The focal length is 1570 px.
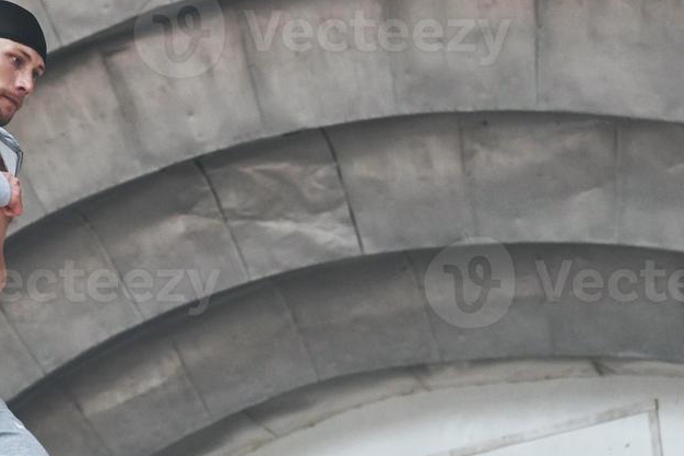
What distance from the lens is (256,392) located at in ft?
41.5

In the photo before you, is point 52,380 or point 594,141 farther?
point 52,380

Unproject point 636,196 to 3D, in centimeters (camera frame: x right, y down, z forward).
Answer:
(194, -20, 1054)

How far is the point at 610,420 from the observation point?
38.8 ft

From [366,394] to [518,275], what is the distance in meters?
2.07

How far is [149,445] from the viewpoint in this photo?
42.3 feet

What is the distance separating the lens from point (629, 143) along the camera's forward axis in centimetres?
1047

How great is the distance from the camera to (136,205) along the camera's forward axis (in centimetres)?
1163

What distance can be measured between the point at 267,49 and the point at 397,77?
905mm

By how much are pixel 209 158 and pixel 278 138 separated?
0.55 metres

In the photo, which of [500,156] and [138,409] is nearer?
[500,156]

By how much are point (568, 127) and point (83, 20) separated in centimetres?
326

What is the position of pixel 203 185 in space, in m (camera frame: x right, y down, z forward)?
(-1.01, -0.31, 11.47)

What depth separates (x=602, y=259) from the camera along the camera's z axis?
1120 cm

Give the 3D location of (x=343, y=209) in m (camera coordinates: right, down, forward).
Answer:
(0.01, -0.13, 11.30)

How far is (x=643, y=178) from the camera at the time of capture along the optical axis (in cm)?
1051

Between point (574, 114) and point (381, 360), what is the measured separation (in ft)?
9.40

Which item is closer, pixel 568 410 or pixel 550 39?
pixel 550 39

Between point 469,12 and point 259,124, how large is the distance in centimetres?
165

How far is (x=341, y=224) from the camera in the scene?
37.2ft

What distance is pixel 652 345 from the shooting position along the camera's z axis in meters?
11.4
